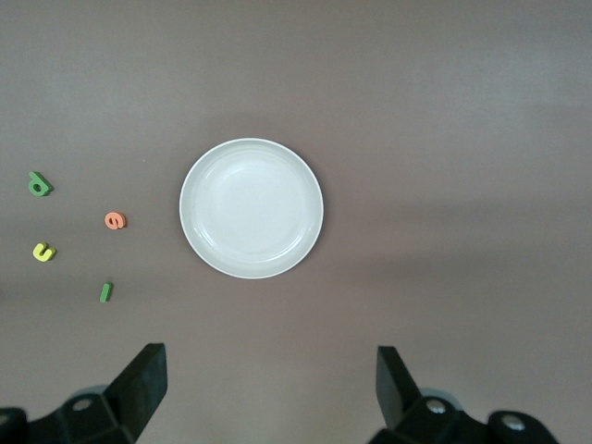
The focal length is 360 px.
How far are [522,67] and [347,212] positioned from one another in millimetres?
308

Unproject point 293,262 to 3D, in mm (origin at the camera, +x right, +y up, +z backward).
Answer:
(-7, -56, -518)

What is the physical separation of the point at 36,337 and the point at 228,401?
32.1 cm

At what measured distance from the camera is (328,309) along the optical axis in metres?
0.56

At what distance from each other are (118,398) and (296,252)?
16.17 inches

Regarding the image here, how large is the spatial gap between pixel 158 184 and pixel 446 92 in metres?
0.42

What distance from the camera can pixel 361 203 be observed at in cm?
52.1

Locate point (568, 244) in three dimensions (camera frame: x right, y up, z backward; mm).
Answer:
(412, -32, -540)

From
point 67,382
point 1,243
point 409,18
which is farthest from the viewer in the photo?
point 67,382

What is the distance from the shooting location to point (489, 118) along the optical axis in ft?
1.63

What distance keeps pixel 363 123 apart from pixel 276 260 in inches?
9.07

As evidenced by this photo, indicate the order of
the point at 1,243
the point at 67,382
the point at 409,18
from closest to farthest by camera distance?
the point at 409,18
the point at 1,243
the point at 67,382

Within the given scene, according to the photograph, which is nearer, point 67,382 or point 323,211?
point 323,211

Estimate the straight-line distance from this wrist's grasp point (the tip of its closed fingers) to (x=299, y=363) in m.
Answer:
0.45

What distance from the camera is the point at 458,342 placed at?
1.885ft

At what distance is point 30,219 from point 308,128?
16.72 inches

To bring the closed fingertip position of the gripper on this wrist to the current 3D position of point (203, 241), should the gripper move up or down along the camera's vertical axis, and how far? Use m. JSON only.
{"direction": "up", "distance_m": 0.033}

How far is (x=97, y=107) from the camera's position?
48.3 centimetres

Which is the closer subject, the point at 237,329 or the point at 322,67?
the point at 322,67

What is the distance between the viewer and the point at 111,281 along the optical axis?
541mm

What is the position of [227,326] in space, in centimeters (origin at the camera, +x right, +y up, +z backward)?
(-11.2, -16.3, -56.2)

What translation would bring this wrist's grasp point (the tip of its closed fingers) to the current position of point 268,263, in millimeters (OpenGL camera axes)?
(-33, 1, -364)

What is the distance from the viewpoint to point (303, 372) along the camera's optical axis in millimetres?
583

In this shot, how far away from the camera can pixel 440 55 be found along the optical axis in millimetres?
476

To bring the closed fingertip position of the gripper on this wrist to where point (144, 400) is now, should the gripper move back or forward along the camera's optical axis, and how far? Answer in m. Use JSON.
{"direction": "back", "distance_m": 0.036}

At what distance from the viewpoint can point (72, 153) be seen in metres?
0.50

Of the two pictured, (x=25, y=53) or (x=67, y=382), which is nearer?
(x=25, y=53)
